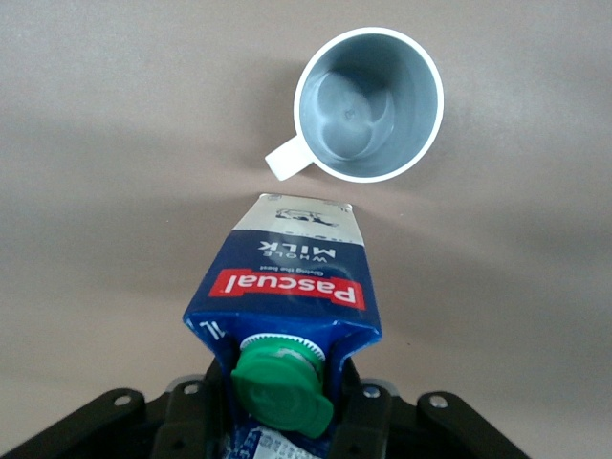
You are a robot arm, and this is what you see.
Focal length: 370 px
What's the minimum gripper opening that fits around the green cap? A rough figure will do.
About 34 millimetres.
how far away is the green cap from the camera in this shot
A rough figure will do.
About 117 millimetres.
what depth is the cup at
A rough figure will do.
About 289 millimetres.
